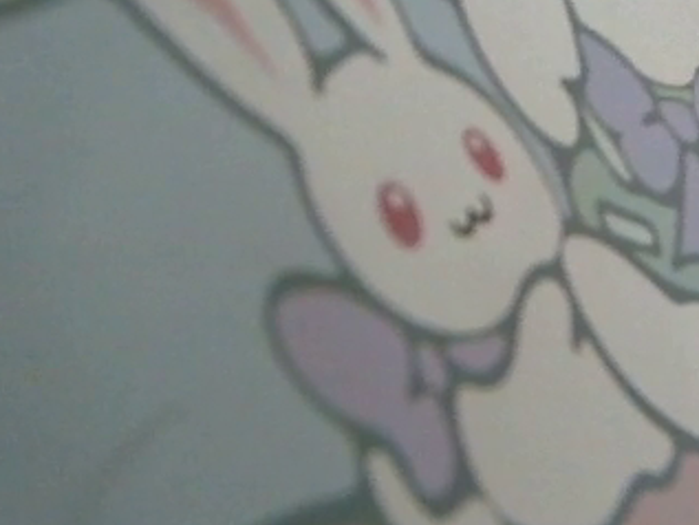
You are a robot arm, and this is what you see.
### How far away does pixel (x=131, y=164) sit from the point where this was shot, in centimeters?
Pixel (x=131, y=164) sits about 4.9 centimeters away.

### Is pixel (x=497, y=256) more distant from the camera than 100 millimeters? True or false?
false

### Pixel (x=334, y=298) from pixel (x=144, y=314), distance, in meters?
Around 0.011 meters.

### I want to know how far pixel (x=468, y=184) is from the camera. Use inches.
2.4 inches, roughly.

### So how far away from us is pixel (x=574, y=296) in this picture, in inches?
Maybe 2.5 inches.

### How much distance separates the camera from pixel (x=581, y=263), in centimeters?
About 6.4 centimeters from the camera.

